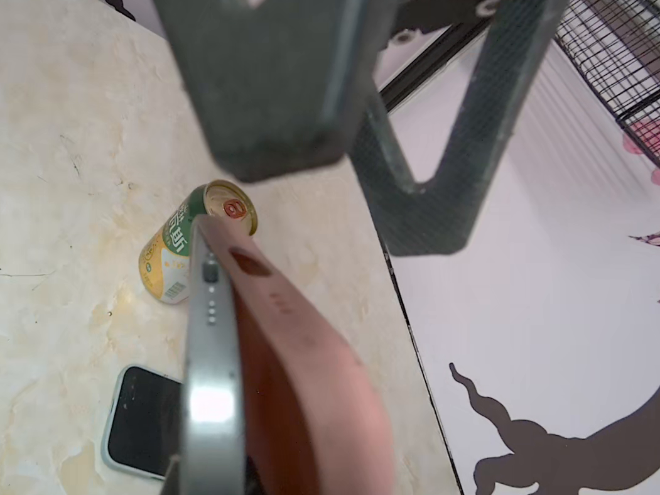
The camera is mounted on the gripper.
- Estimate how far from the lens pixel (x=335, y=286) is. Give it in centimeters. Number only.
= 61
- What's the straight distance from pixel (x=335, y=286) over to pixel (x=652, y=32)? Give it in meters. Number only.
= 0.46
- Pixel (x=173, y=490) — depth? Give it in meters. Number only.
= 0.08
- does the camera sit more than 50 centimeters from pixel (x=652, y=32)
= yes
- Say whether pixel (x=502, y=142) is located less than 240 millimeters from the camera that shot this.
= yes
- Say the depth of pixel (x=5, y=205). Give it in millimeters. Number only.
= 295
